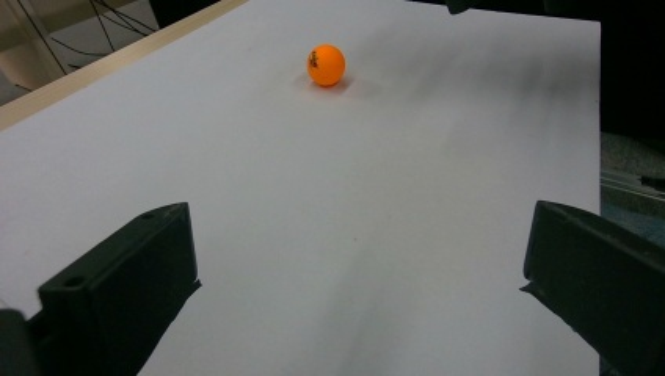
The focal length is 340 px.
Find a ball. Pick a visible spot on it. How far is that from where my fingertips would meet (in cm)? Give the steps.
Where the fingertips would meet: pixel (361, 210), depth ≈ 11.4 cm
Ball: pixel (327, 65), depth ≈ 34.4 cm
Forward = object depth − fingertip depth = 34.4 − 11.4 = 23.0 cm
Right of the fingertips ≈ -1.5 cm
Down from the fingertips ≈ -13.3 cm
Straight-line distance = √(forward² + right² + down²) = √(23.0² + (-1.5)² + (-13.3)²) = 26.6 cm
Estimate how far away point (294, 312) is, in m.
0.198
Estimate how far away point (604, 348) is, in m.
0.071
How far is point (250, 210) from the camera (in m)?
0.253
